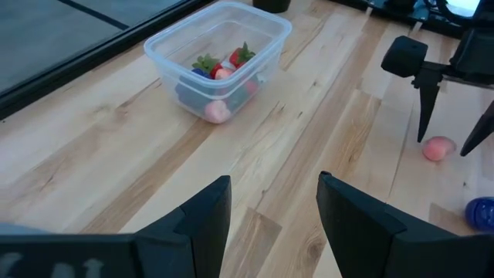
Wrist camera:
[INFO] Up or down in image to aim the jaws at the strawberry at (x=242, y=54): up
[INFO] forward TCP travel left to the strawberry at (x=242, y=54): 31 centimetres
[INFO] left or right from the gripper to the strawberry at (x=242, y=54): left
